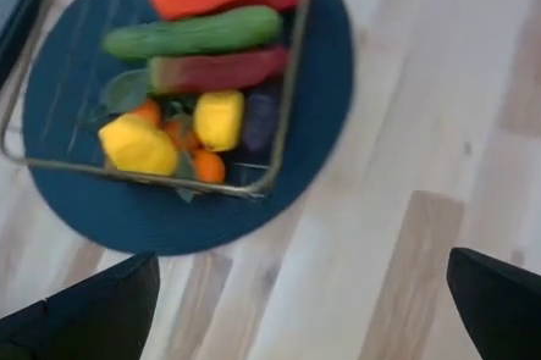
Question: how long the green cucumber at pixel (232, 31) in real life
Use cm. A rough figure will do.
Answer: 17 cm.

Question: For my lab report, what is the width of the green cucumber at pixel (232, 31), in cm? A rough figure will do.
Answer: 3 cm.

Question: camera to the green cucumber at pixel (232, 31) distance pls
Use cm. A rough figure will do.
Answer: 35 cm.

